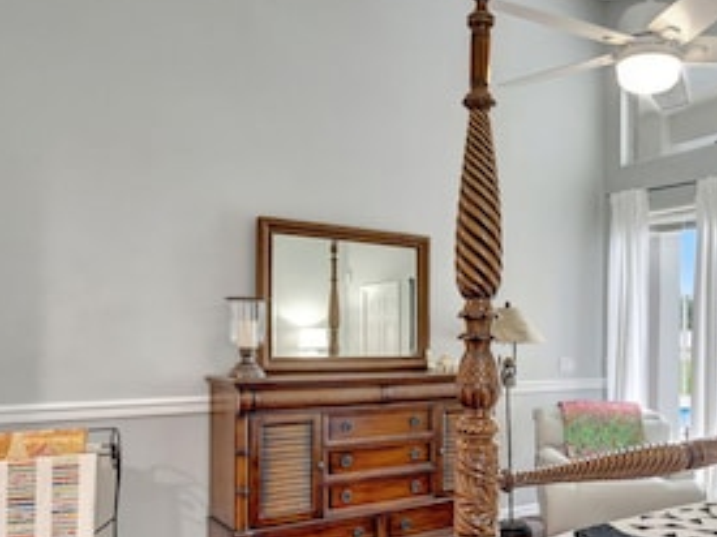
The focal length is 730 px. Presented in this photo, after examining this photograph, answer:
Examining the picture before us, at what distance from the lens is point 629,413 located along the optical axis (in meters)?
3.96

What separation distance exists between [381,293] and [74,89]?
1.65m

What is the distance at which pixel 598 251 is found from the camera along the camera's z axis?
16.5 feet

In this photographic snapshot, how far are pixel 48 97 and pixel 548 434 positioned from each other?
296cm

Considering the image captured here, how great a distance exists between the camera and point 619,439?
3868 millimetres

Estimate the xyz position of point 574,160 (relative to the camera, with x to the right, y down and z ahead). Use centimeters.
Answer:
(152, -75, 498)

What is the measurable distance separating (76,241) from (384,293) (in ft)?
4.77

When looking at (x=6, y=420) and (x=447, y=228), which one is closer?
(x=6, y=420)

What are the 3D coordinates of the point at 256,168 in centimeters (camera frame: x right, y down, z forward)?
(-46, -48, 394)

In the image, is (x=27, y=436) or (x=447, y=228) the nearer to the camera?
(x=27, y=436)

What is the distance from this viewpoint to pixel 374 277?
4.08m

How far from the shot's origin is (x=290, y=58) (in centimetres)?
406

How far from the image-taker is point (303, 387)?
11.5 feet

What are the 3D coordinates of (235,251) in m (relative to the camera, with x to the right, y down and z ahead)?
(-0.56, -0.06, 3.86)

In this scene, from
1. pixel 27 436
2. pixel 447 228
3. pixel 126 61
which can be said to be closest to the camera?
pixel 27 436

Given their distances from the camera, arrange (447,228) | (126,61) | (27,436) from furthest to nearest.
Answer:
(447,228) > (126,61) > (27,436)

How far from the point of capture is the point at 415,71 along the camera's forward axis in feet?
14.4

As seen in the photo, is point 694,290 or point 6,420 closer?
point 6,420

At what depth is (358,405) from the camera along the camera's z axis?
3622 mm

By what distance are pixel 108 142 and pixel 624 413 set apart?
2.94 m

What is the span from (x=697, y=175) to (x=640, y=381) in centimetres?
140

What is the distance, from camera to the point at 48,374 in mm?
3466

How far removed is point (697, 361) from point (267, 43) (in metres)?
3.04
